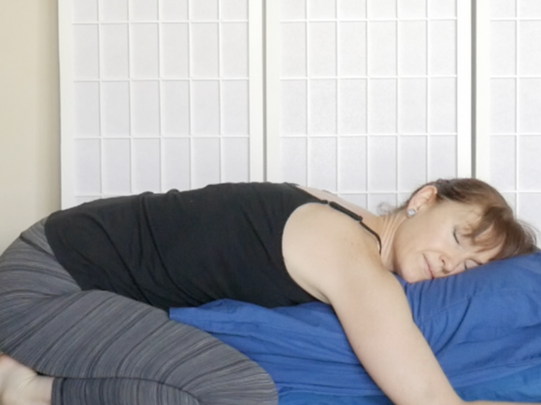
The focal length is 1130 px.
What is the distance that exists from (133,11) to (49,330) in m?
1.66

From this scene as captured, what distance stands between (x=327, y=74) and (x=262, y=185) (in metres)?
1.40

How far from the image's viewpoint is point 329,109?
3.73 meters

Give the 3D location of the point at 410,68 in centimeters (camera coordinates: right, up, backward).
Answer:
(46, 44, -372)

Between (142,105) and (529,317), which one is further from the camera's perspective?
(142,105)

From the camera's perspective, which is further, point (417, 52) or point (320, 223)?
point (417, 52)

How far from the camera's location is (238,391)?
2292mm

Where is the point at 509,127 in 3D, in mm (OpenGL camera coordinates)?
(779, 244, -3718)

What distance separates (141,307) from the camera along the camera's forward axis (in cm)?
237

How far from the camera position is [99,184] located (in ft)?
12.4

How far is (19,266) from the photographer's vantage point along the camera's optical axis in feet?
7.89

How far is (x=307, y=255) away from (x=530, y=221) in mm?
1668

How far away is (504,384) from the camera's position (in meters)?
2.46

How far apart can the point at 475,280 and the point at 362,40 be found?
4.78 ft

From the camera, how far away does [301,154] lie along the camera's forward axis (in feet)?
12.3

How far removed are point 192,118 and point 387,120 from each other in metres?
0.64

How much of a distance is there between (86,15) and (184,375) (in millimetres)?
1809

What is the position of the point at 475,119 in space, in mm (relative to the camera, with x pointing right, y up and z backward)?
(668, 270, -3730)

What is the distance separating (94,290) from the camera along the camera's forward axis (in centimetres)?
238

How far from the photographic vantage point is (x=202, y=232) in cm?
232

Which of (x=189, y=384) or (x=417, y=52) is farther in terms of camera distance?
(x=417, y=52)
